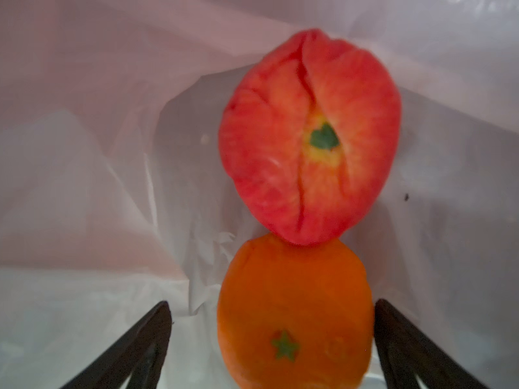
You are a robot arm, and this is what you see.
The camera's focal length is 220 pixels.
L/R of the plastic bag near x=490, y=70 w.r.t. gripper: right
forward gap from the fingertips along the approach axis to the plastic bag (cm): 5.8
